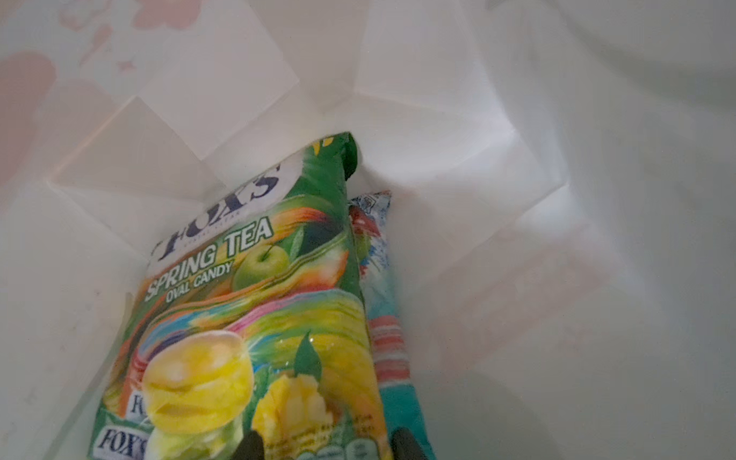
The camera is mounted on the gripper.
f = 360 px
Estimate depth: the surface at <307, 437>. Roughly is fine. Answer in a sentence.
The estimated depth of the surface at <307, 437> from the camera is 0.08 m.

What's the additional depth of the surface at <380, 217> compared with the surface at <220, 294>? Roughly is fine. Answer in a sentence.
Depth-wise, the surface at <380, 217> exceeds the surface at <220, 294> by 0.04 m.

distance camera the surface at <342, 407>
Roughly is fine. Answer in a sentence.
Measured from the camera, the surface at <342, 407> is 0.09 m away.

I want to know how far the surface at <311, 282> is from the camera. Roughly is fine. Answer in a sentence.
The surface at <311, 282> has a depth from the camera of 0.11 m.

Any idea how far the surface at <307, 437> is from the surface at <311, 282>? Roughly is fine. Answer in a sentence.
The estimated distance from the surface at <311, 282> to the surface at <307, 437> is 0.04 m.

